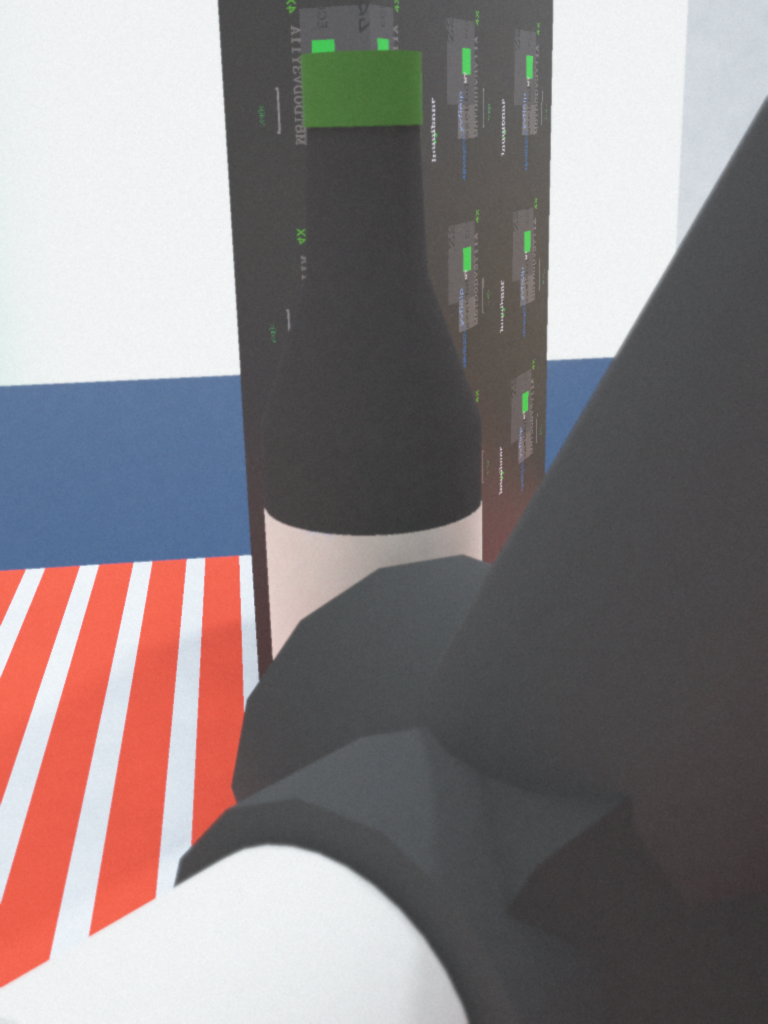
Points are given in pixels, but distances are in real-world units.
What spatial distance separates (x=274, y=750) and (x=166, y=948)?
0.318 feet

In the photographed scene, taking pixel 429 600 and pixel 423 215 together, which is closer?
pixel 429 600

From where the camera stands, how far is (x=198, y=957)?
0.163 metres

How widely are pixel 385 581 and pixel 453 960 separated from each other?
0.109m

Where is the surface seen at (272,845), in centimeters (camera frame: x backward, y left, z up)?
(-20.1, 1.9, -5.6)

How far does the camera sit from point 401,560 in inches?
12.16

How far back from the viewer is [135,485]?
134.70 inches

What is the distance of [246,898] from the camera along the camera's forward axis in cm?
17.8

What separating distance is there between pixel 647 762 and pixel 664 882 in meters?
0.026

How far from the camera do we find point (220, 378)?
15.907ft

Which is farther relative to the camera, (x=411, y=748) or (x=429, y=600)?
(x=429, y=600)

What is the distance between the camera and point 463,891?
18.3 centimetres

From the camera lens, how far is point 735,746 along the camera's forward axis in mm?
178

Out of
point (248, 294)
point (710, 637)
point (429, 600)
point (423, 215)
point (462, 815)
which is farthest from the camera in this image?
point (248, 294)

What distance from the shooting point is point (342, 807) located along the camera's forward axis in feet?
0.635

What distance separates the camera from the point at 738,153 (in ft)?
0.561

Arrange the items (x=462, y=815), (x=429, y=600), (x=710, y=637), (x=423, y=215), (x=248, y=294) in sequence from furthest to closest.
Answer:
(x=248, y=294)
(x=423, y=215)
(x=429, y=600)
(x=462, y=815)
(x=710, y=637)

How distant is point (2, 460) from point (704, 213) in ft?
12.299

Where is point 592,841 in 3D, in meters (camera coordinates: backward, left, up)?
(-0.189, -0.033, -0.052)

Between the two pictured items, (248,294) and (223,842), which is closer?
(223,842)

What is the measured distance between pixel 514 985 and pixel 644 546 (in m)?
0.068

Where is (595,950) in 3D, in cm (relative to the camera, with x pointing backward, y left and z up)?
(-19.6, -3.4, -7.1)

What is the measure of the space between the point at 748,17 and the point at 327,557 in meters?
5.617
